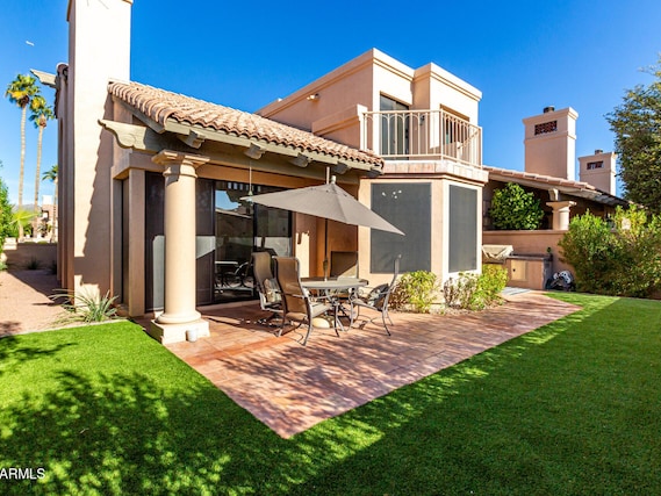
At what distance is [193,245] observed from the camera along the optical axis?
21.7ft

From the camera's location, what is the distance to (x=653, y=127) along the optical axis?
1595cm

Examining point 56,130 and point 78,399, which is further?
point 56,130

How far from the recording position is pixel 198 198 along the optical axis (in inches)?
355

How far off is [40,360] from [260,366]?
314cm

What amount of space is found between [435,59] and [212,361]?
1388 centimetres

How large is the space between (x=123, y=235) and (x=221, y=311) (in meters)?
3.05

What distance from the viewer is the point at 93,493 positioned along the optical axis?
105 inches

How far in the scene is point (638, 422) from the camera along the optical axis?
362 centimetres

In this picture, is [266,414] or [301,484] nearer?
[301,484]

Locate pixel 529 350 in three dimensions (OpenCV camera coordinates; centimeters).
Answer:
(330, 169, 605)

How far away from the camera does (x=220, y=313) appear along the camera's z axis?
8.69m

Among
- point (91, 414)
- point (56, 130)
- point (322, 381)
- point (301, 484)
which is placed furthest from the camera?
point (56, 130)

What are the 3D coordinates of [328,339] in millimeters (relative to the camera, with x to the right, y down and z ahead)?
(-38, 1643, 6583)

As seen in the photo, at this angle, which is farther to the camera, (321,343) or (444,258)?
(444,258)

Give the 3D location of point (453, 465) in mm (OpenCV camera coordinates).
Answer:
(995, 1753, 2954)

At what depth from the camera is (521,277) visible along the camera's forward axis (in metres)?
14.3

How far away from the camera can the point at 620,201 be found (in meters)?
17.3

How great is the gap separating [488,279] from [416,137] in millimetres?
5641

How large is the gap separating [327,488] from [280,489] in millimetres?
343

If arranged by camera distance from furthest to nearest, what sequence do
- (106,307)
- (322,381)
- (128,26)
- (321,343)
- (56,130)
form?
(56,130)
(128,26)
(106,307)
(321,343)
(322,381)

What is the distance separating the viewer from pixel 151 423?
361 cm

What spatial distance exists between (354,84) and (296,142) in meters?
5.82
